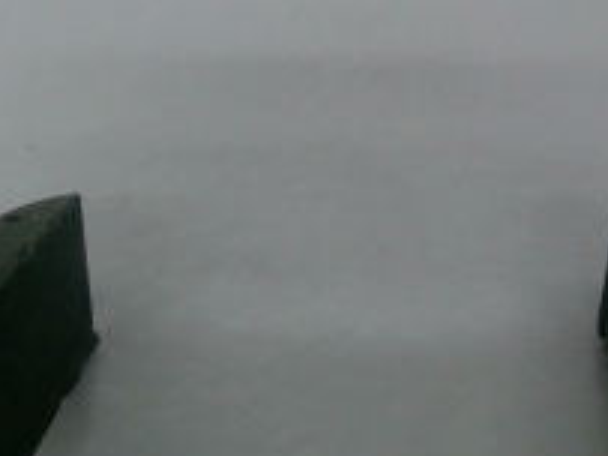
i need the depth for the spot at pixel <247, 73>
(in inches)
It's 5.2 in away.
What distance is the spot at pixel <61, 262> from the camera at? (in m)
Depth: 0.083 m.
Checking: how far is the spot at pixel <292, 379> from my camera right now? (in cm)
10.5 cm, roughly.
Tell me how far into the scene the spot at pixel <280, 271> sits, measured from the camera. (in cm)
11.3 cm from the camera.
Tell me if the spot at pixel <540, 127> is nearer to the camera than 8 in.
yes
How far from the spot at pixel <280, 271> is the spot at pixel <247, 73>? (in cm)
Roughly 4.4 cm.
